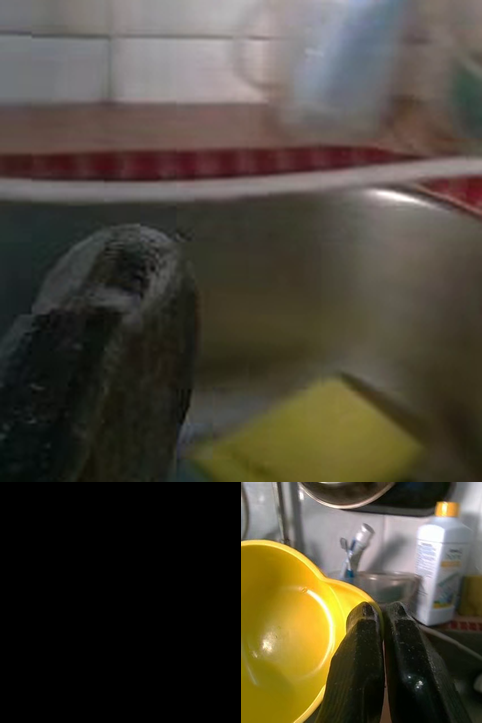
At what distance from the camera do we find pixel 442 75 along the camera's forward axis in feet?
1.438

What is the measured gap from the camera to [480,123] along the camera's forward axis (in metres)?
0.435

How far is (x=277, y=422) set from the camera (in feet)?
1.540

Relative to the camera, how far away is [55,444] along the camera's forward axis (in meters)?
0.066

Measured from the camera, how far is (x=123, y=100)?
0.492 metres

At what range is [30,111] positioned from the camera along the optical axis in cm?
47.1

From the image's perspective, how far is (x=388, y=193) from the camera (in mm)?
446

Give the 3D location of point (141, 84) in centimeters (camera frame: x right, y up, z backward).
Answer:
(-5.2, 8.4, -49.1)

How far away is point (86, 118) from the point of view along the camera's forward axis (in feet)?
1.539

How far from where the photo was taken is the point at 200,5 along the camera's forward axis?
479 millimetres

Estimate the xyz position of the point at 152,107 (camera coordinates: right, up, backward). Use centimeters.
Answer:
(-4.6, 7.1, -48.8)

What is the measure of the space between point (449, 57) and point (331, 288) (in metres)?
0.131

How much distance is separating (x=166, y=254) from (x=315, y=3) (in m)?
0.356

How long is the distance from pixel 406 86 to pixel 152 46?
0.443 feet

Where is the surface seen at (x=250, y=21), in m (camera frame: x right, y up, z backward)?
(0.005, 0.118, -0.487)

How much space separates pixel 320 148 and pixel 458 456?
17.0 centimetres
